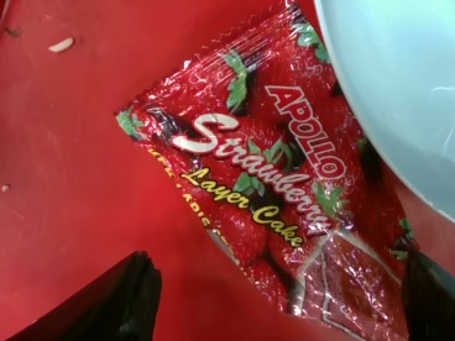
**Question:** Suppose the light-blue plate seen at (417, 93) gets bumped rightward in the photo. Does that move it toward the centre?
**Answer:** no

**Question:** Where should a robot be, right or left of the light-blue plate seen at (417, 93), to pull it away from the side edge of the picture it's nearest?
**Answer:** left

